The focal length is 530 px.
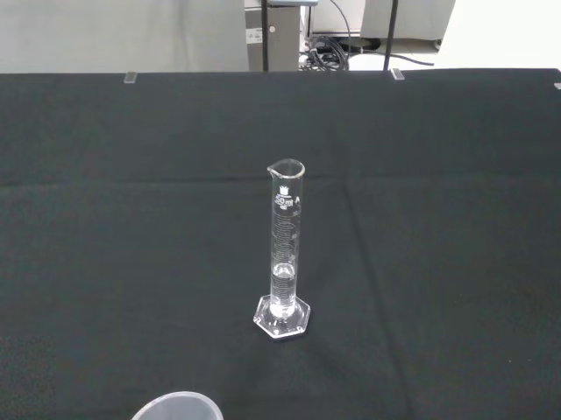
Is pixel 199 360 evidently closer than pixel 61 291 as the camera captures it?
Yes

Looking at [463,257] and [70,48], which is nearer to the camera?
[463,257]

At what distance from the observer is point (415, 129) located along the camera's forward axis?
34.44 inches

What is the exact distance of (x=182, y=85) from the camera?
96.1cm

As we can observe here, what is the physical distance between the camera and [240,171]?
0.772 metres

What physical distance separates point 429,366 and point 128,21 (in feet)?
5.005

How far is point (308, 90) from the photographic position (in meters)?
0.962

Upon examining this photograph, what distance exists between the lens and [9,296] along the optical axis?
1.921 ft

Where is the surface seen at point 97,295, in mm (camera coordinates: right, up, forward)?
(-202, -93, 589)

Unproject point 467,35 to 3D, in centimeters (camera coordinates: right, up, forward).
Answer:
(62.0, 59.2, 181.6)

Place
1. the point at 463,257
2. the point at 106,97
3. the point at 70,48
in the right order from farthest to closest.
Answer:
the point at 70,48, the point at 106,97, the point at 463,257

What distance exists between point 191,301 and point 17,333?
0.175 meters

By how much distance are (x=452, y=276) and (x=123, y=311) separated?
1.222ft

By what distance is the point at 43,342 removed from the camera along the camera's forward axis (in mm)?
541

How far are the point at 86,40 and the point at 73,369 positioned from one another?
56.76 inches

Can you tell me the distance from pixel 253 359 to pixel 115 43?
147.3 cm

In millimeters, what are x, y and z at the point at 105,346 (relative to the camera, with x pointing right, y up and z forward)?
(-177, -137, 539)

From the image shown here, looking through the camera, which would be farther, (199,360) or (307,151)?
(307,151)

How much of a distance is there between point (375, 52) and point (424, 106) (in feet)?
6.073

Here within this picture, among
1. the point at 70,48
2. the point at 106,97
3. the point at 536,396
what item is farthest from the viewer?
the point at 70,48

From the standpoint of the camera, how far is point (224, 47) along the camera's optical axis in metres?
1.838

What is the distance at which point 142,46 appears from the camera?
1759 millimetres

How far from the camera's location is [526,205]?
0.732m
